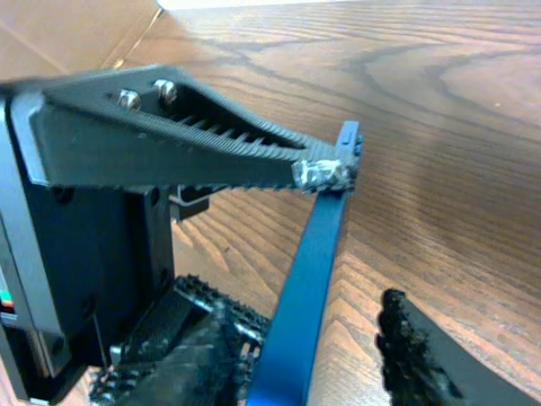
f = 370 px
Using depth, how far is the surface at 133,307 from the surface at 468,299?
8.1 inches.
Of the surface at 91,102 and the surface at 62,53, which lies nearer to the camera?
The surface at 91,102.
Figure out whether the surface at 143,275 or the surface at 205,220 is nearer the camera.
The surface at 143,275.
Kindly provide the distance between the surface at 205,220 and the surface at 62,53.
19.1 inches.
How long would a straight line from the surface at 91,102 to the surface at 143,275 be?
3.1 inches.
